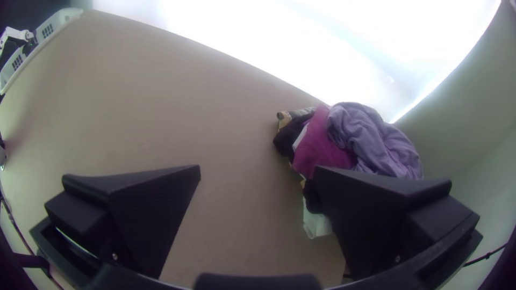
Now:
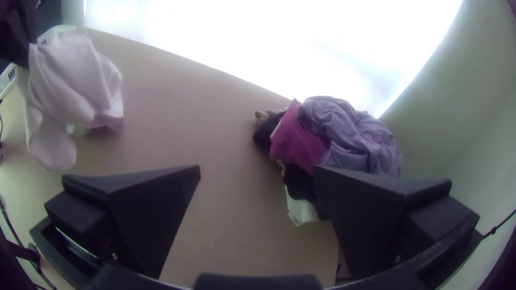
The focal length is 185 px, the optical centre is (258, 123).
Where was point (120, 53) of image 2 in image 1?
[130, 38]
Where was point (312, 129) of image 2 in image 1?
[339, 143]
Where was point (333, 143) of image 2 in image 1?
[360, 162]
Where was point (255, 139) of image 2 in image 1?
[275, 144]
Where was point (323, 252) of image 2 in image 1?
[331, 263]
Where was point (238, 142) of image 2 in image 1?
[257, 145]
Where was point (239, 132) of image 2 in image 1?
[258, 134]
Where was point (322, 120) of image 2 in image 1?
[350, 134]
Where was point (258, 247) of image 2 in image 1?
[269, 259]
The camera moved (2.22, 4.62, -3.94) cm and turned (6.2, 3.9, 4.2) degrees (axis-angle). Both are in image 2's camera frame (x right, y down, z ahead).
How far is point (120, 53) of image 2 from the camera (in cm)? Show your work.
In image 1: (130, 38)
Lens distortion: too large to triangulate
Estimated depth ≈ 47.0 cm
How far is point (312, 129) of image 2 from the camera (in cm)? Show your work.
In image 1: (339, 143)
Lens distortion: too large to triangulate
Estimated depth ≈ 34.9 cm
